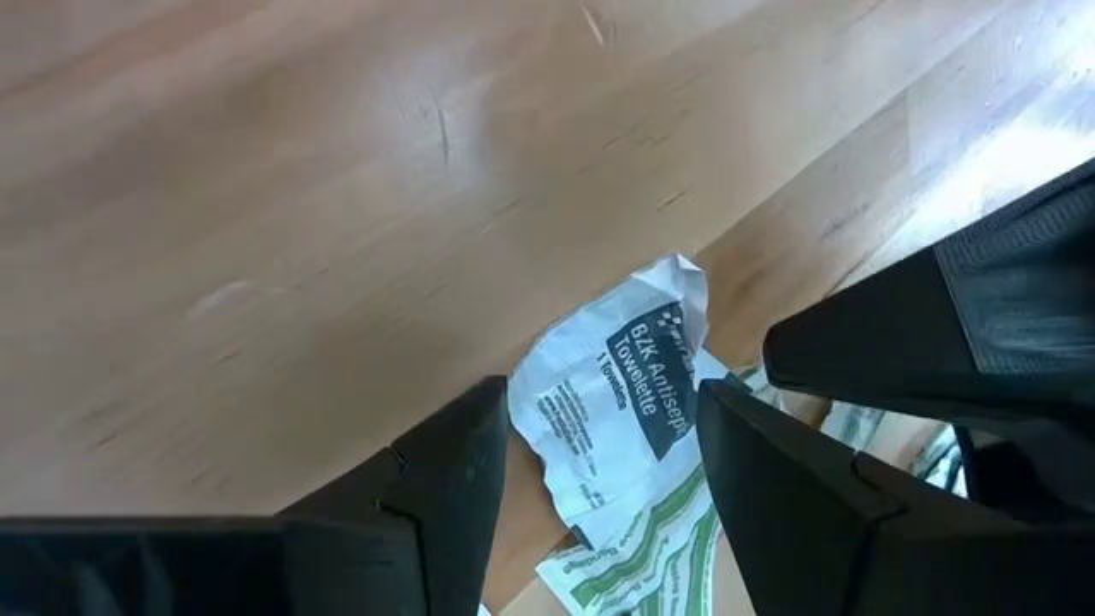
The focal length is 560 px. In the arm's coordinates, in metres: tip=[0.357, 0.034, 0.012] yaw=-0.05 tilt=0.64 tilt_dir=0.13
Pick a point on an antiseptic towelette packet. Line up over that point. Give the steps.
Antiseptic towelette packet: at (611, 392)
Where the gripper would land: (590, 403)
Error right in the image ~ 0.005 m
Error up in the image ~ 0.001 m
Image right, in the arm's axes = (cos(yaw), sin(yaw)) = (cos(-0.05), sin(-0.05)) = (0.999, -0.050)
Image up, in the arm's axes = (-sin(yaw), cos(yaw)) = (0.050, 0.999)
Move = error right * image right + error up * image up = 0.005 * (0.999, -0.050) + 0.001 * (0.050, 0.999) = (0.005, 0.001) m
New position = tip + move = (0.357, 0.034) + (0.005, 0.001) = (0.362, 0.035) m
Length of the move = sqrt(0.005**2 + 0.001**2) = 0.005 m
Lined up before moving (within 0.02 m)? 0.005 < 0.02, so yes
